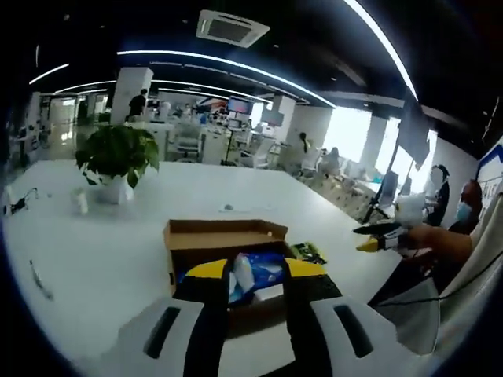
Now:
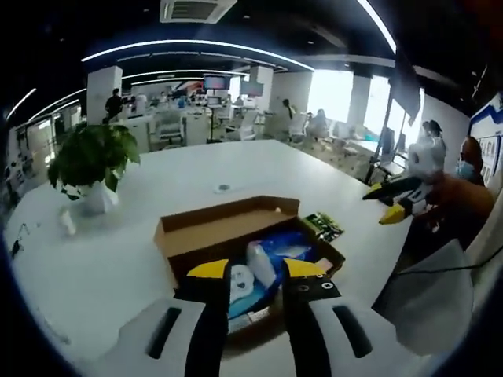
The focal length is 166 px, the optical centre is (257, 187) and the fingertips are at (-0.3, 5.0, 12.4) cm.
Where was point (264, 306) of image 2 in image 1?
[242, 305]
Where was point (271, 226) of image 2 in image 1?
[261, 244]
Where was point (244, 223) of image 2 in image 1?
[239, 238]
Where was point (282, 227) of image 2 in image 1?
[269, 247]
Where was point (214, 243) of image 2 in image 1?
[211, 247]
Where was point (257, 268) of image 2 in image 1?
[240, 275]
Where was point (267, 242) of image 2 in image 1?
[253, 256]
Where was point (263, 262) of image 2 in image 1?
[246, 271]
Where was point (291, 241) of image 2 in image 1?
[273, 260]
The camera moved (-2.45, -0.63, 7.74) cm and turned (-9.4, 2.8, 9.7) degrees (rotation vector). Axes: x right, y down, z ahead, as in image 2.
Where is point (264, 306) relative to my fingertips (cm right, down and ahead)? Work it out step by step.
In image 1: (242, 305)
Lens distortion: too large to triangulate
Depth ≈ 24.4 cm
Right of the camera ≈ 1.2 cm
Down from the camera ≈ 21.7 cm
Offset = (right, down, depth) − fingertips = (1.2, 21.7, 24.4) − (-0.3, 5.0, 12.4) = (1.5, 16.7, 12.0) cm
Between the fingers? no
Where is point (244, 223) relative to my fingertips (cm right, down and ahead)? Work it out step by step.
In image 1: (239, 238)
Lens distortion: too large to triangulate
Depth ≈ 38.0 cm
Right of the camera ≈ -3.0 cm
Down from the camera ≈ 8.4 cm
Offset = (right, down, depth) − fingertips = (-3.0, 8.4, 38.0) − (-0.3, 5.0, 12.4) = (-2.7, 3.4, 25.6) cm
Between the fingers? no
